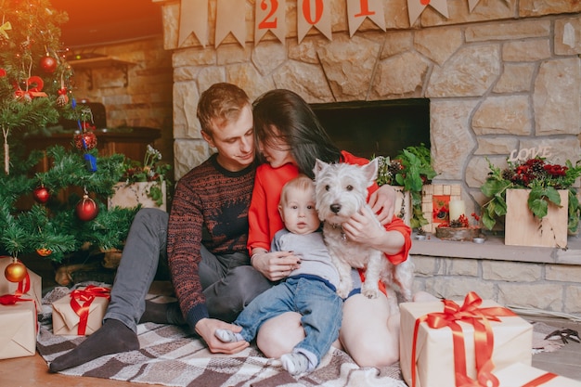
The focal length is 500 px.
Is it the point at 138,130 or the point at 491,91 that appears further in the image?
the point at 138,130

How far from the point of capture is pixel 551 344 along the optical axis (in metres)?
1.83

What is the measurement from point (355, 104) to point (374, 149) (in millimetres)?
410

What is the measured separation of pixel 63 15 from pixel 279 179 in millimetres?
1297

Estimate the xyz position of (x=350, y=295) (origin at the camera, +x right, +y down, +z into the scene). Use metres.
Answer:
(0.21, 0.36, 1.77)

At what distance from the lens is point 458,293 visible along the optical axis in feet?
7.88

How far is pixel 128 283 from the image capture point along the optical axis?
1.78 metres

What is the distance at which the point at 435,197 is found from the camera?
264 cm

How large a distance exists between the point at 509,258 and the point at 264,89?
1.61m

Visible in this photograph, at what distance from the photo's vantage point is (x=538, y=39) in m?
2.41

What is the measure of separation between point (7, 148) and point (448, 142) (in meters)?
2.09

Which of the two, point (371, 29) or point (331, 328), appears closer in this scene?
point (331, 328)

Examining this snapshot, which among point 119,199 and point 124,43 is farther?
point 124,43

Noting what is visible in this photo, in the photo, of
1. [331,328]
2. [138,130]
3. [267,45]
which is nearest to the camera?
[331,328]

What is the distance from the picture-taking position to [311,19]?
2.74 metres

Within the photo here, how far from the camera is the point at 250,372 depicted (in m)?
1.56

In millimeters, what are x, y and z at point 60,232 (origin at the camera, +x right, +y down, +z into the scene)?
(-1020, 173, 2209)

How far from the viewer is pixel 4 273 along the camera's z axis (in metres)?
2.07

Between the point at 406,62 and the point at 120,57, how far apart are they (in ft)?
9.59

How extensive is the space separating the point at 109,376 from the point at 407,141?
2.20 metres

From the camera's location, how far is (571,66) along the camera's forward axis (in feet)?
7.78

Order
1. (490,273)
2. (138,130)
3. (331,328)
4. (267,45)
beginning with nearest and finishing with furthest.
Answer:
(331,328) < (490,273) < (267,45) < (138,130)

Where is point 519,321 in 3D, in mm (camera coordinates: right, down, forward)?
(622, 348, 1354)
